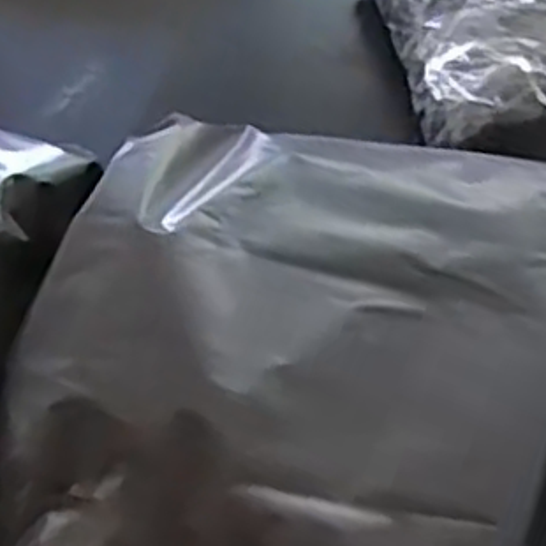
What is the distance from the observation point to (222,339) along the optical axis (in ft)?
1.786

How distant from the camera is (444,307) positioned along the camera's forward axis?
57.3cm

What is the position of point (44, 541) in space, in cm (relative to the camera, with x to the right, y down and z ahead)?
(-10.8, 12.6, 51.2)

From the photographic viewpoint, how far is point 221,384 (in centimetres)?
52.9

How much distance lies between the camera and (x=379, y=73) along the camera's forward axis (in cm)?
88.4

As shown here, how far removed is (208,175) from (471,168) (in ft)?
0.516

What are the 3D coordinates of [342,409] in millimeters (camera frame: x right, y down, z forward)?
(33, 66, 530)

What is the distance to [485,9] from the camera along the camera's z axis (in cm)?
76.6

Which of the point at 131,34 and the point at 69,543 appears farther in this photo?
the point at 131,34

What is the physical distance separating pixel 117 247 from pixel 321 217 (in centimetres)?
11.7

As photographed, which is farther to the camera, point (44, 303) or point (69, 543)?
point (44, 303)

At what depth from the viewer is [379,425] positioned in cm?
52.8

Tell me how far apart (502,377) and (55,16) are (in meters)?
0.555

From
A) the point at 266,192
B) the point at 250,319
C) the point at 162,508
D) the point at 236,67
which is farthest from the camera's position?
the point at 236,67

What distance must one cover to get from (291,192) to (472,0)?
0.822 feet

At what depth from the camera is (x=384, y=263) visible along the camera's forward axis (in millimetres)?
592

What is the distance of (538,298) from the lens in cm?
58.0

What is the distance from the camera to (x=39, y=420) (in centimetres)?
54.0

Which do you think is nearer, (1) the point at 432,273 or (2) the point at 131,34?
(1) the point at 432,273

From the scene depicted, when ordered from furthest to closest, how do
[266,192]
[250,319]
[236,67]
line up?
1. [236,67]
2. [266,192]
3. [250,319]

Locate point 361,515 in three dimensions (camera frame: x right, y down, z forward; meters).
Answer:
(0.040, 0.109, 0.497)

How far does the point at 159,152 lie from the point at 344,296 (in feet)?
0.496

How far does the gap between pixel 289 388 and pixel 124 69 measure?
0.431m
